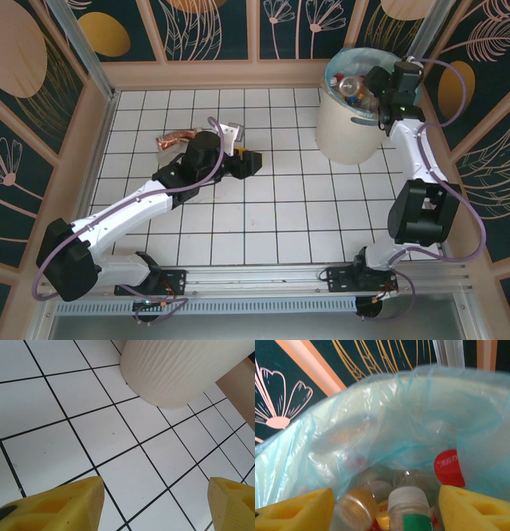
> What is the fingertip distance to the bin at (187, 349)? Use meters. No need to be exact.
about 0.27 meters
